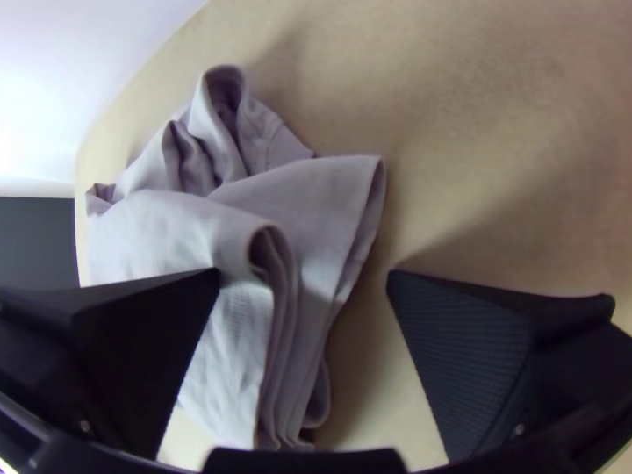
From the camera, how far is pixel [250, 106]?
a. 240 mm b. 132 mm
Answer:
b.
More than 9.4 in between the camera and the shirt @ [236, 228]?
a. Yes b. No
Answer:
b.
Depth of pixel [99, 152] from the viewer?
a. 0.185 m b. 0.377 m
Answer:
b.
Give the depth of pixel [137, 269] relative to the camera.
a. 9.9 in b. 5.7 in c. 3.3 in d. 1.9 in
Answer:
b.
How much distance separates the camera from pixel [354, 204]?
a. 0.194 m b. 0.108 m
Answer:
b.
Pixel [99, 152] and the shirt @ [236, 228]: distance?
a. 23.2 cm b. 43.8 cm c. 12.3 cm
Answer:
b.
